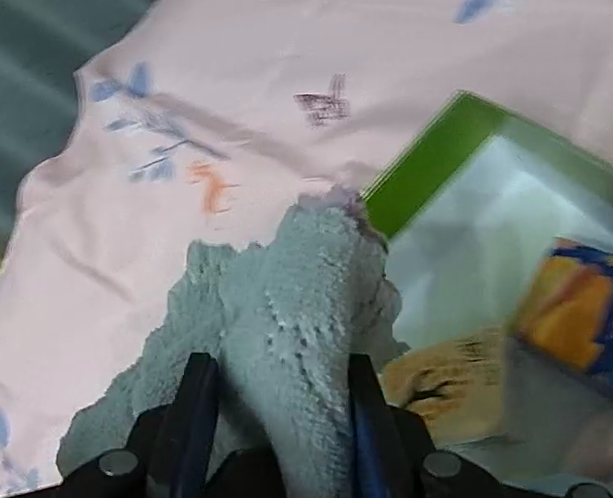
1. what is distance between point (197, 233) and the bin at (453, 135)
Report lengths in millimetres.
about 362 millimetres
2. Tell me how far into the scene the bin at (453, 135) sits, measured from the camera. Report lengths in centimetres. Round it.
about 25 centimetres
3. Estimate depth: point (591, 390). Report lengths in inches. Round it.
about 7 inches
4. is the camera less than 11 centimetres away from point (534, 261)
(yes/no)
no
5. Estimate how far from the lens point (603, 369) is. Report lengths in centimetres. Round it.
about 16 centimetres
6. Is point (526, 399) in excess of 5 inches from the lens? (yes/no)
yes
